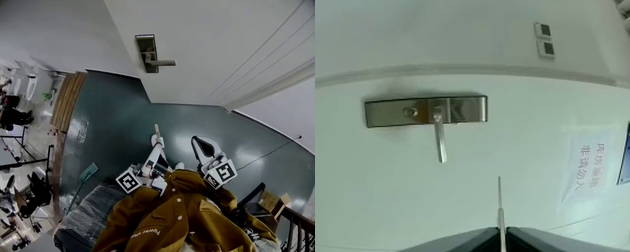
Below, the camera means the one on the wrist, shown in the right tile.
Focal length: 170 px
### distance camera the white door at 471,189
0.494 metres.

### Camera-to-door lock at 426,113 range?
0.449 metres.

### Compare the depth of the spot at pixel 409,49 and the spot at pixel 567,198; which is closer to the camera?
The spot at pixel 567,198.

### the depth at the spot at pixel 432,91?
0.448 metres.

### In this picture, how far from the camera is the spot at pixel 552,7?
0.802 metres.

### The spot at pixel 471,25 or the spot at pixel 342,141: which one is farther away from the camera?
The spot at pixel 471,25.

### Estimate the camera's range to the spot at pixel 407,198.
0.480 metres.

